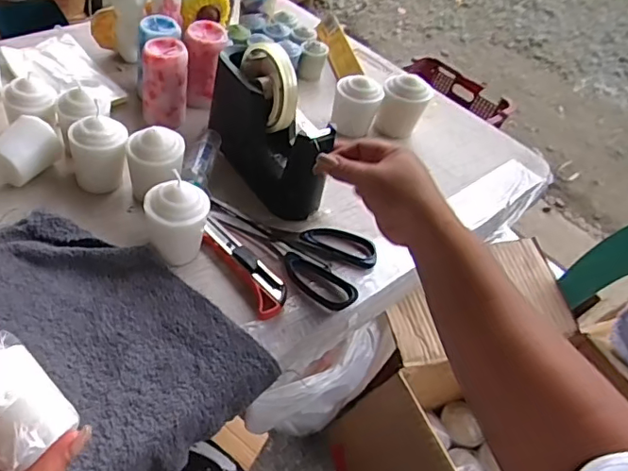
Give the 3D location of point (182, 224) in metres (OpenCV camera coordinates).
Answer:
(-0.113, -0.010, 0.439)

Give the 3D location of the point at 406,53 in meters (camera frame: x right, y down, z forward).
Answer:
(0.424, -0.879, 2.678)

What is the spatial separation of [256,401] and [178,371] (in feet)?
0.24

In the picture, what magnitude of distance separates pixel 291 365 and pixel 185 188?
7.01 inches

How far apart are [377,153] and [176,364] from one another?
25.1 centimetres

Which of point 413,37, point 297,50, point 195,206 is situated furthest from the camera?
point 413,37

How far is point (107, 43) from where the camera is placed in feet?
2.26

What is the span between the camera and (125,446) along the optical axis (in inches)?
14.05

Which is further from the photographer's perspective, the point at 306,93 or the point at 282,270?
the point at 306,93

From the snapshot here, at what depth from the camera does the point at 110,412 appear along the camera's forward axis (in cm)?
36.8

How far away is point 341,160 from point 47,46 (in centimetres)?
44.8

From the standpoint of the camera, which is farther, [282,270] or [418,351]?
[418,351]

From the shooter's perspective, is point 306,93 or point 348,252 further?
point 306,93

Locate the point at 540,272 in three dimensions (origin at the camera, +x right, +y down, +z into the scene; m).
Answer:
(0.277, 0.047, 0.737)

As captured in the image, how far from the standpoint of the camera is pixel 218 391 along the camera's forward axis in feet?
1.33

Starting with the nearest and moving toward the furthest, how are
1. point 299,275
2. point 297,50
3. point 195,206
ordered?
1. point 195,206
2. point 299,275
3. point 297,50

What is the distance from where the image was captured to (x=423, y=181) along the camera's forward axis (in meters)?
0.45

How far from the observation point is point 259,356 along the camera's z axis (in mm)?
433

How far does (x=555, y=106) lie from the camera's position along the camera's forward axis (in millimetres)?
2500

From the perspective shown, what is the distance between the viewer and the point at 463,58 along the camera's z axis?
2.68 meters

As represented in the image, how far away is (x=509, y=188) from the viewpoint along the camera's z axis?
26.84 inches

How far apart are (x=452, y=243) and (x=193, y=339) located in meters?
0.22

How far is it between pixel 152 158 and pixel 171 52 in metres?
0.15
